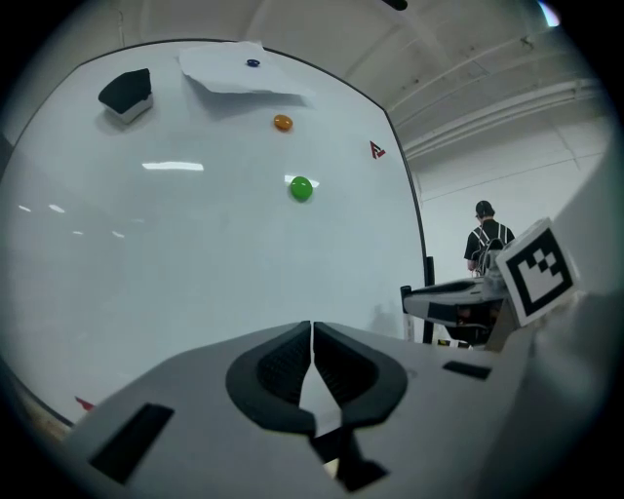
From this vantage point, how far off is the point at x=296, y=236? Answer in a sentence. I'd say 176 mm.
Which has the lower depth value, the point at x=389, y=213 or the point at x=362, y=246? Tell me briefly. Closer: the point at x=362, y=246
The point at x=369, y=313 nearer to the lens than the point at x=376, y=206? yes
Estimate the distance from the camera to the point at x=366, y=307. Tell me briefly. 212 mm, roughly.
